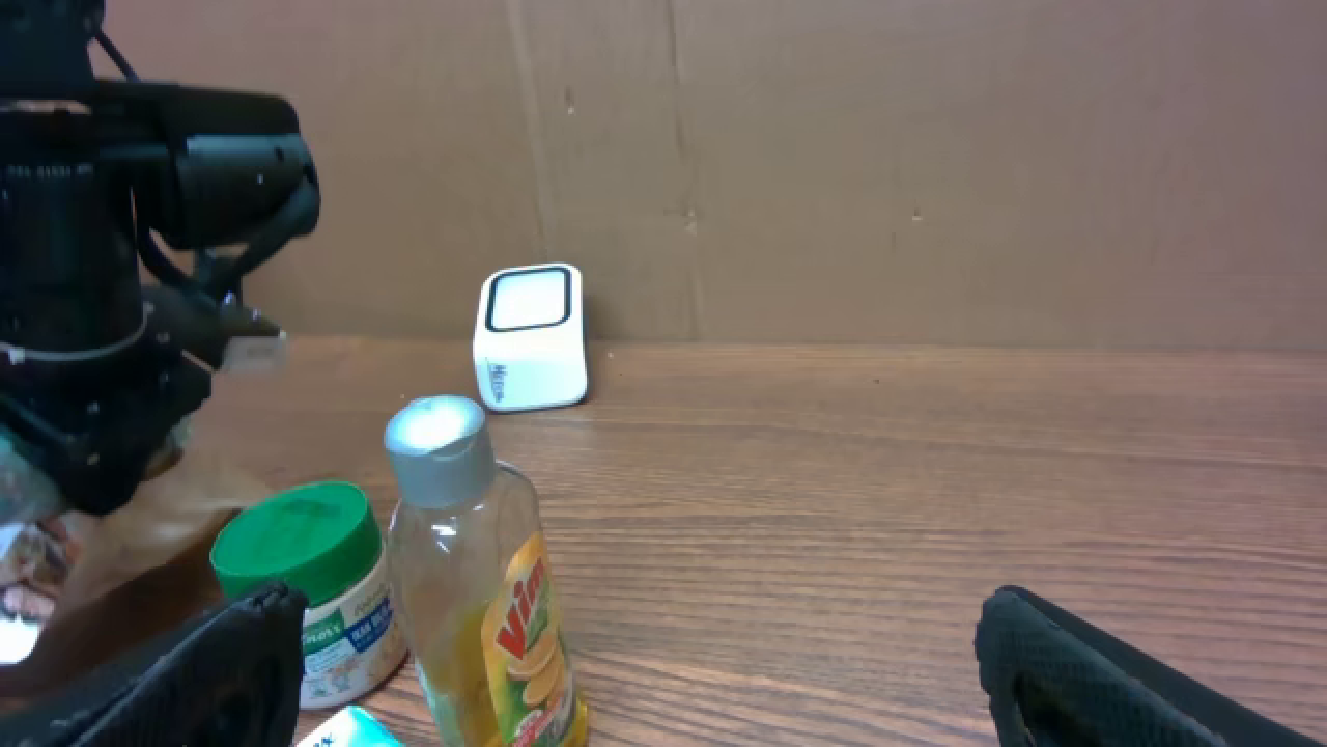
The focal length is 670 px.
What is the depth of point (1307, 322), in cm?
50.6
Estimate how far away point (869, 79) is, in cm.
51.8
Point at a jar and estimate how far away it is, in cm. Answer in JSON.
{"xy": [301, 540], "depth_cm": 29.0}
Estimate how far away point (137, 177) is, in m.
0.277
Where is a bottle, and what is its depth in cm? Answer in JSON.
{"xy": [467, 557], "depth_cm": 21.2}
